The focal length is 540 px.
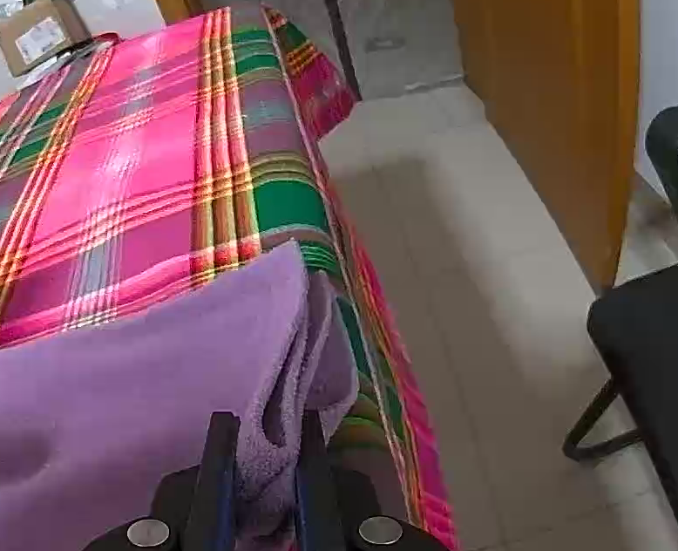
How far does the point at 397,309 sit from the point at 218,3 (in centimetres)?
111.9

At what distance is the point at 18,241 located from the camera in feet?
0.95

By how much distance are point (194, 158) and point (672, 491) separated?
477mm

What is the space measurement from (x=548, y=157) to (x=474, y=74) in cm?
61.2

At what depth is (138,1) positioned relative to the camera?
1215 millimetres

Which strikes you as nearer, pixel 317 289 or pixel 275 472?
pixel 275 472

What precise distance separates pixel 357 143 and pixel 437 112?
0.30m

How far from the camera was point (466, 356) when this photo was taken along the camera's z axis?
1.03m

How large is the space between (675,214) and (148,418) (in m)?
0.61

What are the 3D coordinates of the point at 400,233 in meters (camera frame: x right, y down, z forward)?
(0.153, -0.104, 1.324)

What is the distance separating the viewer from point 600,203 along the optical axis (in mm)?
945

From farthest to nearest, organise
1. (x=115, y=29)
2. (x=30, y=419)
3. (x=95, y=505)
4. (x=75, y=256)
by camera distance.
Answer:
(x=115, y=29) > (x=75, y=256) > (x=30, y=419) > (x=95, y=505)

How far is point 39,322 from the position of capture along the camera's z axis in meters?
0.23

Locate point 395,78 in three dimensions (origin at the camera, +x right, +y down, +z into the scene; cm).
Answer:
(21.1, -69.2, 180.4)

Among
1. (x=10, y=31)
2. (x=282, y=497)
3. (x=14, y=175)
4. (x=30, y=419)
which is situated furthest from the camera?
(x=10, y=31)

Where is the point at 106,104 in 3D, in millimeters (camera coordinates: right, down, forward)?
(-201, -153, 424)

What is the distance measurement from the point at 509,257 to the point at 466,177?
330 millimetres

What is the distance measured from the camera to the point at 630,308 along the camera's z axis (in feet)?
1.72

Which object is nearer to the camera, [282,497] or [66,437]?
[282,497]

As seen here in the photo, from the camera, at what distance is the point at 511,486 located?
821 mm

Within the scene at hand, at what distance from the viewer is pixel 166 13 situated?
1255mm

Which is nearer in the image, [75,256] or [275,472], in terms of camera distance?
[275,472]

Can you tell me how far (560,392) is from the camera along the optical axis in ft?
3.03
